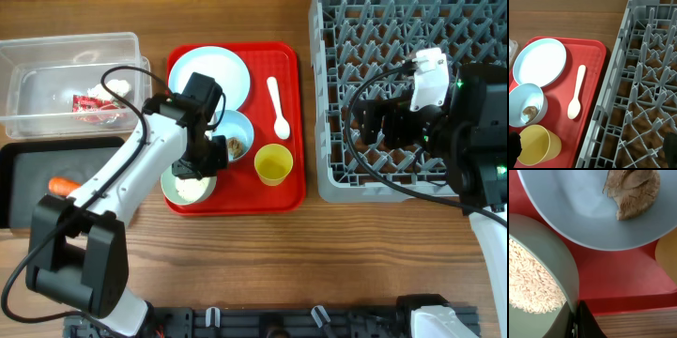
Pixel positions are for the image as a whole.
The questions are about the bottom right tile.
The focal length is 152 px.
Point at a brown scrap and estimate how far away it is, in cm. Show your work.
Location: (632, 191)
Edge pixels: (607, 195), (657, 195)
Apparent size = 657 - 607 = 50 px
Actual size ≈ 3.6 cm
Distance = focal length * actual size / apparent size = 152 * 3.6 / 50 = 10.9 cm
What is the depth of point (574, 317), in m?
0.078
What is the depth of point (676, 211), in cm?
10.6
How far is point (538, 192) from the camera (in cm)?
9.5
